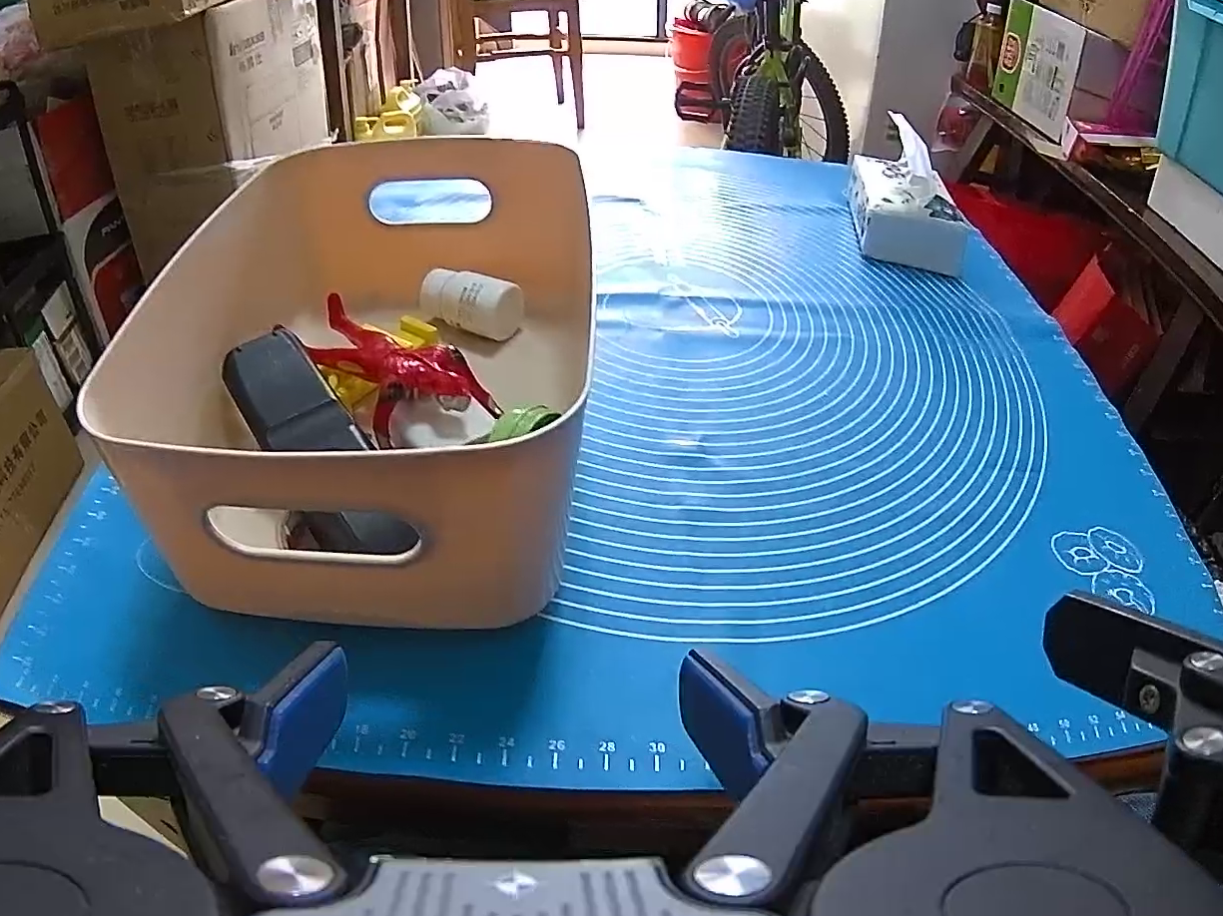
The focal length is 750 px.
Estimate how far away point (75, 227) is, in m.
1.035
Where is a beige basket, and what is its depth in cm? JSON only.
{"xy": [357, 569], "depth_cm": 27.7}
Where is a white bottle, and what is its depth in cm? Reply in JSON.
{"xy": [472, 304], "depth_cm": 45.3}
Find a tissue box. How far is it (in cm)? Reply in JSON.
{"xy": [907, 225], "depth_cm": 53.0}
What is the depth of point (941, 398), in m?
0.428
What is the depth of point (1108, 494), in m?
0.361
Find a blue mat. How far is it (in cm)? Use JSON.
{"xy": [817, 449], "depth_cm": 39.6}
